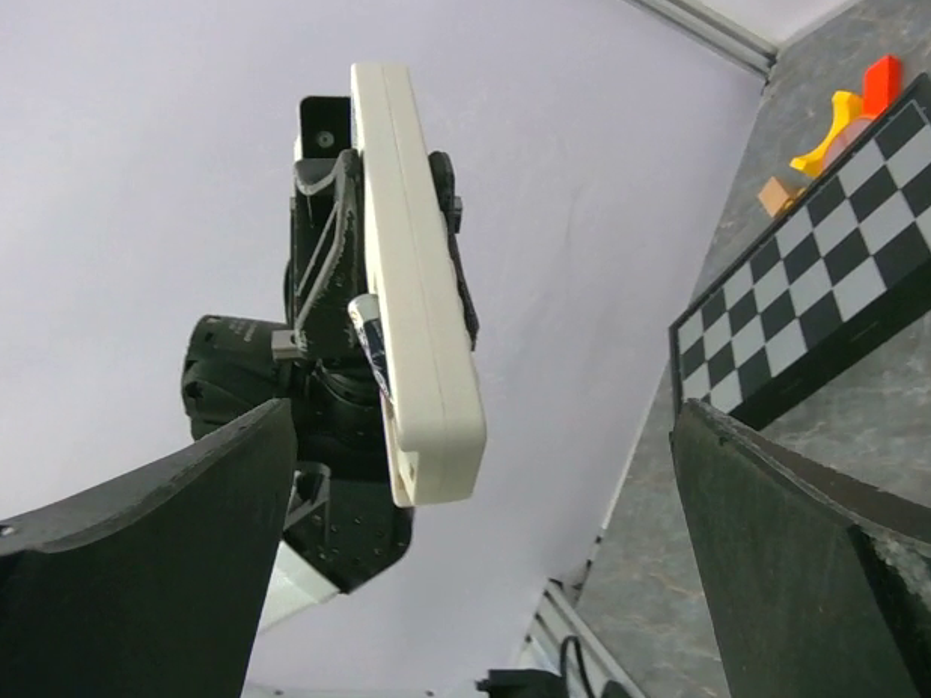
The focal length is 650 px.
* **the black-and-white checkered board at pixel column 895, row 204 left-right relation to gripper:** right
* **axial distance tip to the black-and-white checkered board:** 27.4 centimeters
